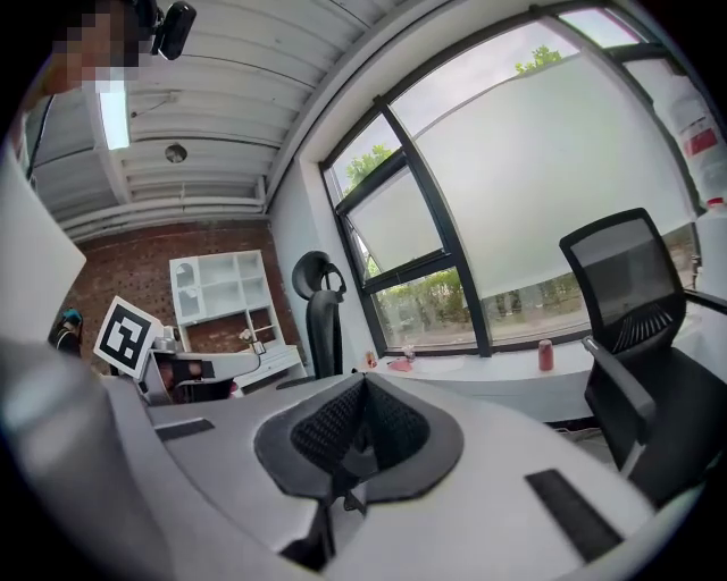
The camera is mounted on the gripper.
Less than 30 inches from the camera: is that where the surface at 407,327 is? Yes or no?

No.

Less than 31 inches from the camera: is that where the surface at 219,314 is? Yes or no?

No.

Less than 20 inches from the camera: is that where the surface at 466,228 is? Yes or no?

No.

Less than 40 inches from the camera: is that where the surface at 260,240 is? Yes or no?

No.

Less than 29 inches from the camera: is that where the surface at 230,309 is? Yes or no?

No.

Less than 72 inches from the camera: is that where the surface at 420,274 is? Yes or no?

Yes.

